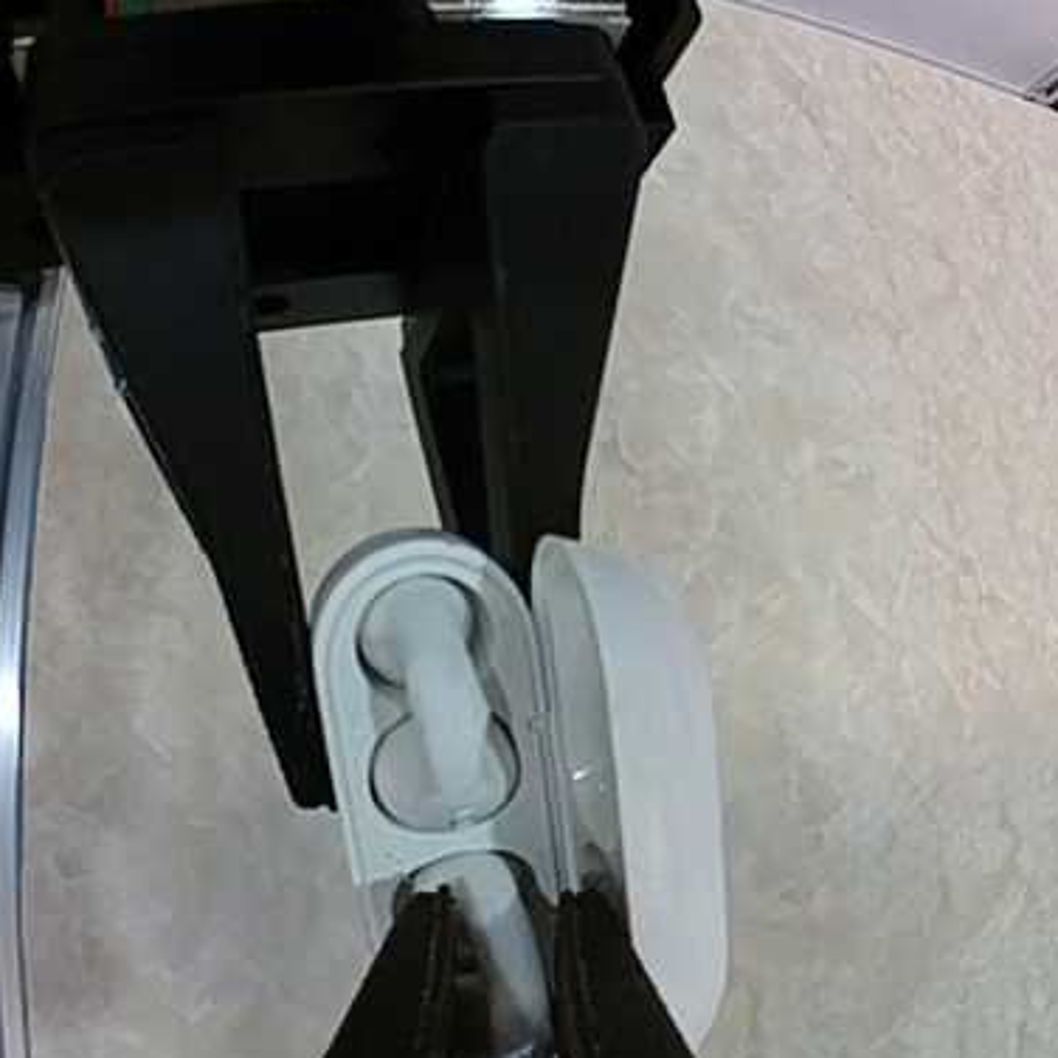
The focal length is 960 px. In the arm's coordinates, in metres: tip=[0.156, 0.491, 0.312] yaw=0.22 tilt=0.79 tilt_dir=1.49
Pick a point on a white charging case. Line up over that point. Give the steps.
White charging case: pixel (595, 682)
Where the gripper would land: (502, 933)
Gap right in the image ≈ 0.005 m
Gap up in the image ≈ 0.027 m
Image right, in the arm's axes = (cos(yaw), sin(yaw)) = (cos(0.22), sin(0.22)) = (0.976, 0.218)
Image up, in the arm's axes = (-sin(yaw), cos(yaw)) = (-0.218, 0.976)
Move = gap right × image right + gap up × image up = 0.005 × (0.976, 0.218) + 0.027 × (-0.218, 0.976) = (-0.001, 0.027) m
Goal = tip + move = (0.156, 0.491) + (-0.001, 0.027) = (0.155, 0.518) m
Length of the move = √((-0.001)² + 0.027²) = 0.027 m
Lined up before moving (within 0.02 m)? 0.027 ≥ 0.02, so no
